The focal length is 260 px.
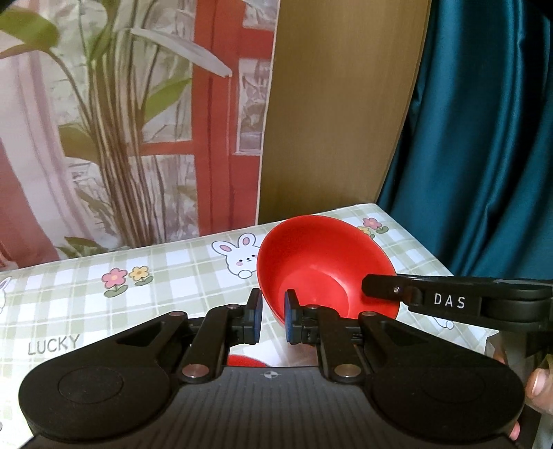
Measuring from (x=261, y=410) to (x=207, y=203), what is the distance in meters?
0.391

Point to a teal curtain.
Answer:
(484, 138)

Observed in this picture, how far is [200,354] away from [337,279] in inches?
7.16

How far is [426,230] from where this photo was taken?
0.499m

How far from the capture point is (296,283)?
219 mm

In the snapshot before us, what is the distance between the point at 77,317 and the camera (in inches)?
10.17

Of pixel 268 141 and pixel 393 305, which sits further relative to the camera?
pixel 268 141

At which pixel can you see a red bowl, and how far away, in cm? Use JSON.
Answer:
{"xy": [321, 263], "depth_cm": 23.0}

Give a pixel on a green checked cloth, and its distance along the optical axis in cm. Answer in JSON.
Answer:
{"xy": [173, 276], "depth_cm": 34.2}

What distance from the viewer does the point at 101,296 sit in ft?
0.960

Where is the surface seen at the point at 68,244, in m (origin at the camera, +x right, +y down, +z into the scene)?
(-0.358, 0.023, 0.354)

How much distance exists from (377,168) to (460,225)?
0.229 m

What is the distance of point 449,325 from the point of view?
1.006ft

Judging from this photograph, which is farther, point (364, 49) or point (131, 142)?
point (364, 49)

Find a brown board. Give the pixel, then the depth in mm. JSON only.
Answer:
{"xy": [339, 121], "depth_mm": 420}

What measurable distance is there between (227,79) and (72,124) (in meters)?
0.215

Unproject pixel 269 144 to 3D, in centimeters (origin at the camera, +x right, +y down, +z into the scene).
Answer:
(0.1, -14.2, 40.3)

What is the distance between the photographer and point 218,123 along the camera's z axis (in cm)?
33.4

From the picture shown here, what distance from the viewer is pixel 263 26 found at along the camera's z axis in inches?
10.00

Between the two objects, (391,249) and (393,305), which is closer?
(393,305)

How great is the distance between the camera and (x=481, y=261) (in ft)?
1.228
